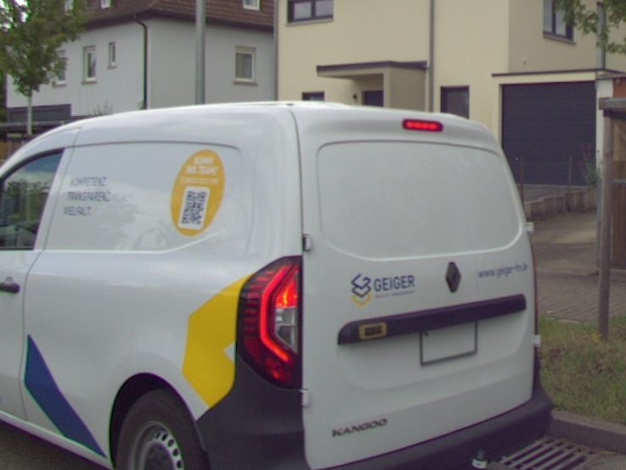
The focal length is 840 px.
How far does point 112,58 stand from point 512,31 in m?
18.9

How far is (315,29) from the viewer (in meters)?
25.2

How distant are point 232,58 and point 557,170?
32.1 meters

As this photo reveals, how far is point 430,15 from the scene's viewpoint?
2215 cm

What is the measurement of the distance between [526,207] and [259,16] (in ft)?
111

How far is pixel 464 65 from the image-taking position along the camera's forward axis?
2155 cm

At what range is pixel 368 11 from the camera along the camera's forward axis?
933 inches

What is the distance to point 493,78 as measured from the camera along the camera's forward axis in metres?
20.9

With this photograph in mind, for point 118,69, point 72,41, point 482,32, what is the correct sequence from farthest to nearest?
point 118,69 > point 482,32 > point 72,41

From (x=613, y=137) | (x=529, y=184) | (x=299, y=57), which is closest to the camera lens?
(x=529, y=184)

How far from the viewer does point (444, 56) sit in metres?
21.9

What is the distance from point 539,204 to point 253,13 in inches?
1322

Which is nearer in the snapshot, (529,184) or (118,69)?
(529,184)

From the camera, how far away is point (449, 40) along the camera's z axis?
21.8 meters

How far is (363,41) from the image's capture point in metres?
23.9

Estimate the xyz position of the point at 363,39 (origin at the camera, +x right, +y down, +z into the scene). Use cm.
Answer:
(146, -545, 2387)

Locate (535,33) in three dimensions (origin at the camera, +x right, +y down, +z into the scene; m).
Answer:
(5.96, -5.19, 21.59)

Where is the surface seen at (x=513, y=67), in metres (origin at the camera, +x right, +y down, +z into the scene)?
(5.13, -4.13, 20.82)

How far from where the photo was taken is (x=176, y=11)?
32.2m

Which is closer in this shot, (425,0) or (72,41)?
(72,41)

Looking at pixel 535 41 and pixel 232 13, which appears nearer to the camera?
pixel 535 41

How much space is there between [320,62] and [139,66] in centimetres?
1013

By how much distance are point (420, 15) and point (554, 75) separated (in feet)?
16.3
